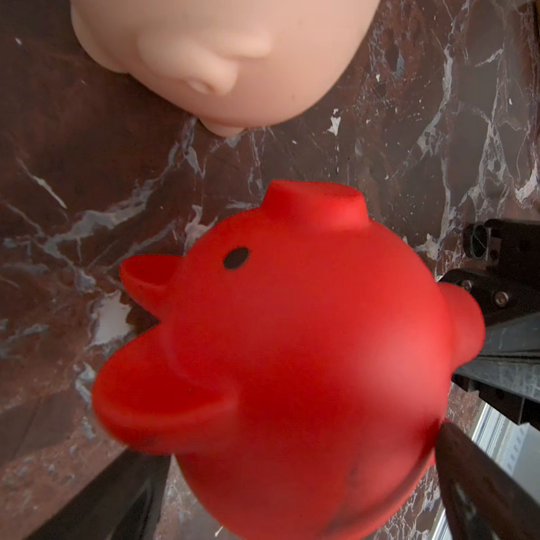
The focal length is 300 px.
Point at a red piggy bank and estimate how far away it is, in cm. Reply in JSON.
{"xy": [283, 381], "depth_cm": 6.9}
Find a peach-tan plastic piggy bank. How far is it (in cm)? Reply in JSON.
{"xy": [241, 60], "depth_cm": 7.5}
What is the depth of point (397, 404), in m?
0.075
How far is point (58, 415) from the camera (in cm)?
12.1
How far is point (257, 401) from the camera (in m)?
0.069
